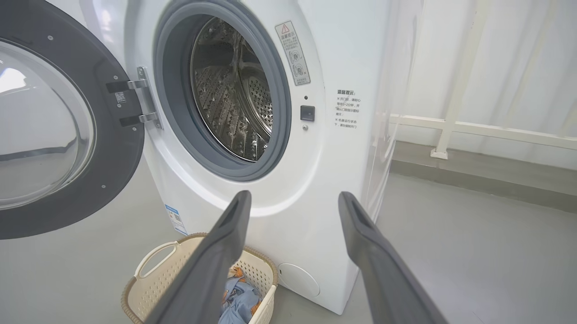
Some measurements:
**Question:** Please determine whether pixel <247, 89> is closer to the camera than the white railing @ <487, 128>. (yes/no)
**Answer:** yes

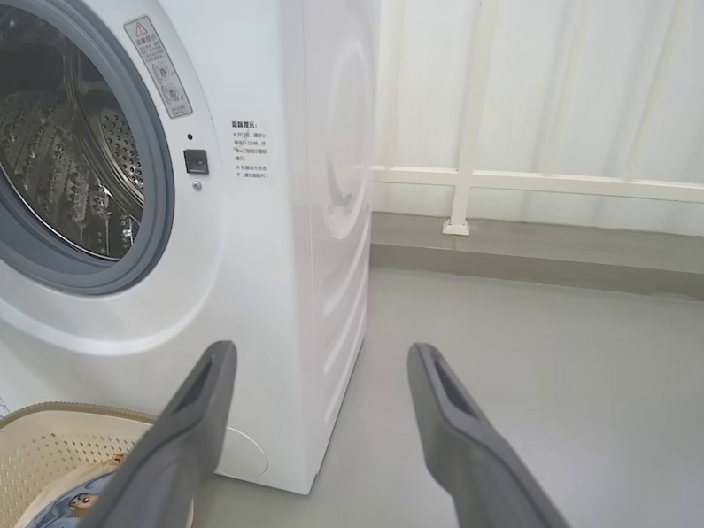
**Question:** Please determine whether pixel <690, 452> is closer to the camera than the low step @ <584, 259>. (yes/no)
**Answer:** yes

